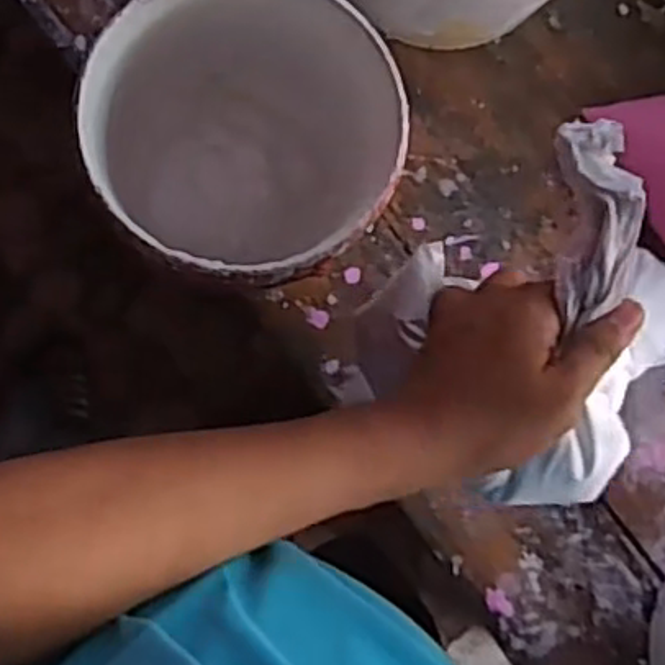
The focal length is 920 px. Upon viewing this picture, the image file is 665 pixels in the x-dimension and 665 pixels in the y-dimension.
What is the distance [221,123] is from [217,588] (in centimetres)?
34.3

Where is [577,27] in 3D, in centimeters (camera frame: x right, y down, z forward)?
(18.5, -23.6, 72.5)

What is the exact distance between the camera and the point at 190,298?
149.1 centimetres

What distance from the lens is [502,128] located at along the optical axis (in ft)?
2.37

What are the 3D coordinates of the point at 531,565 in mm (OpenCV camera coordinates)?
(133, 159, 727)

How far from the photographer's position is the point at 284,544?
44.8 cm

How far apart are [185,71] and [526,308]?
0.30 m

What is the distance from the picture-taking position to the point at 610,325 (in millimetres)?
471

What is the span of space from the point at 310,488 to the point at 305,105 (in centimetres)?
31.1

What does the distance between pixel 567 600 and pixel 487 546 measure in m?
0.07

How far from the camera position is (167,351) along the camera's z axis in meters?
1.51

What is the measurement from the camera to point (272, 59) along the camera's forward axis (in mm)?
623

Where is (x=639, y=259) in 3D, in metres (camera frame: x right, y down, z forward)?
(0.180, -0.048, 0.599)

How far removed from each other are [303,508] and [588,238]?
182mm

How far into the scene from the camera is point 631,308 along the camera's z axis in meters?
0.47

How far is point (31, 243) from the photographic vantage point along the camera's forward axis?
4.655 ft

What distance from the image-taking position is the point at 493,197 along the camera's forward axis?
2.345 feet
